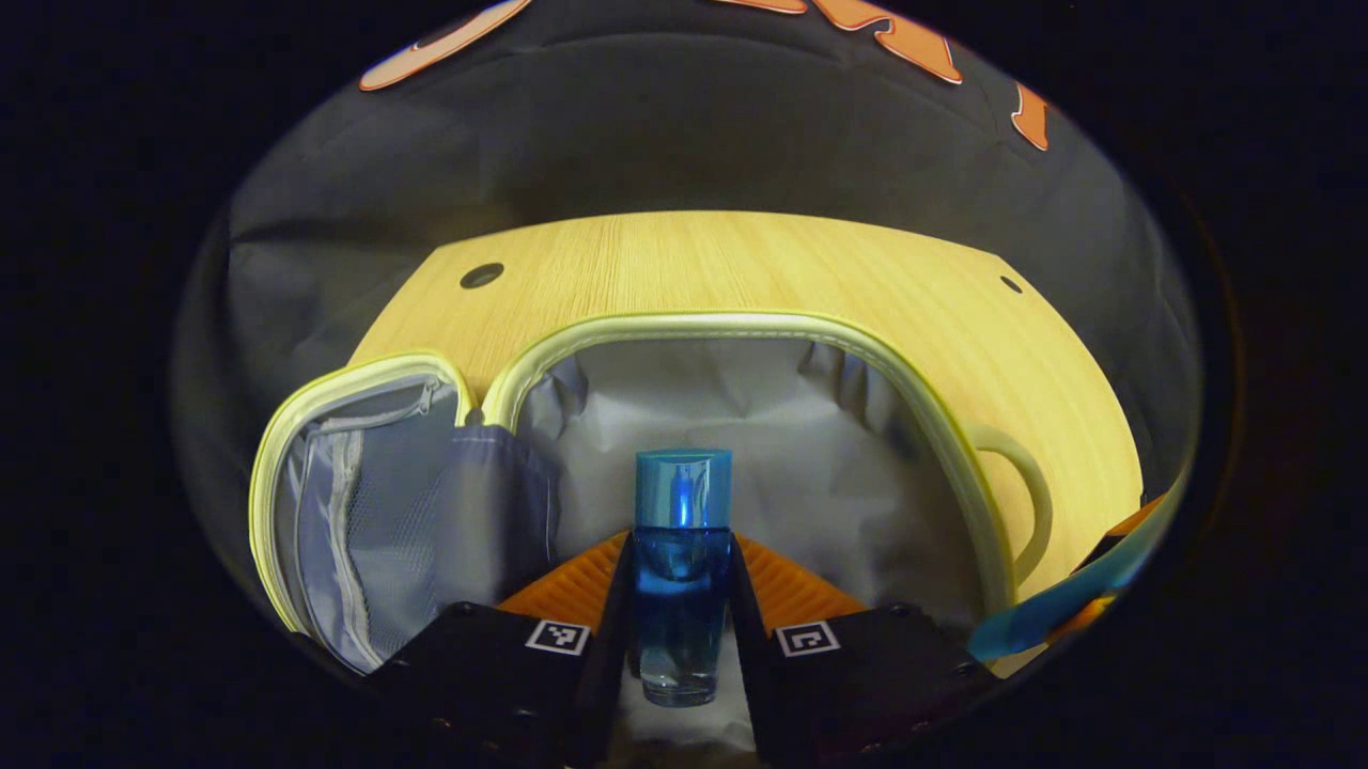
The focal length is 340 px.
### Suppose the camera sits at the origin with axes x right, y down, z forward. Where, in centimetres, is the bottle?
(-0.1, 6.6, 12.5)

